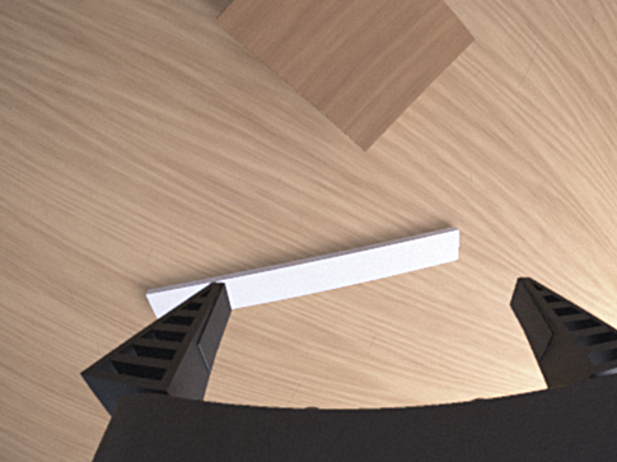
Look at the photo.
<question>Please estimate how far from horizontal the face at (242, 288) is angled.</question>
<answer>0°</answer>
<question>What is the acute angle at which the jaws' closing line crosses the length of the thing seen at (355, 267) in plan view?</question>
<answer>7°</answer>
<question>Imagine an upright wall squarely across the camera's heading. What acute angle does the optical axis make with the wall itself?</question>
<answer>26°</answer>
